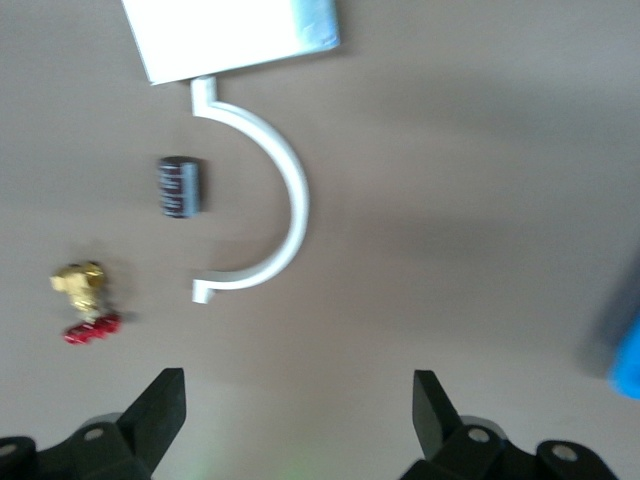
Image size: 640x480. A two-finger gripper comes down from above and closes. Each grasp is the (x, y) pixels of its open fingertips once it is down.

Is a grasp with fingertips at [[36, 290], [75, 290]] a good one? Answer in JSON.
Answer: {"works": false, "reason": "finger_hits_object"}

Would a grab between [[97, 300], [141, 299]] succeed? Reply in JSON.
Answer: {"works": false, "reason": "finger_hits_object"}

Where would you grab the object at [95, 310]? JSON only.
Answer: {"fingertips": [[55, 265], [125, 328]]}

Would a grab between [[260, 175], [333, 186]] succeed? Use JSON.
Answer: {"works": true}

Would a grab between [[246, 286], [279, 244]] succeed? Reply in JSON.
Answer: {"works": false, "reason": "finger_hits_object"}

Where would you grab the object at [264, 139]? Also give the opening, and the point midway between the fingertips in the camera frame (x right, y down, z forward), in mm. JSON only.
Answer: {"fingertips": [[283, 208], [320, 213]], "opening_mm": 33, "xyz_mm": [-19, -29, 336]}

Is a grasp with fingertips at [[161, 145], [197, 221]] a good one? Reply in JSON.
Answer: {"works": true}

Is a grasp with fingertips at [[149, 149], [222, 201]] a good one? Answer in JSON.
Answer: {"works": true}

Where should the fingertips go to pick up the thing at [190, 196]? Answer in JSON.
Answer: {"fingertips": [[158, 181], [213, 186]]}

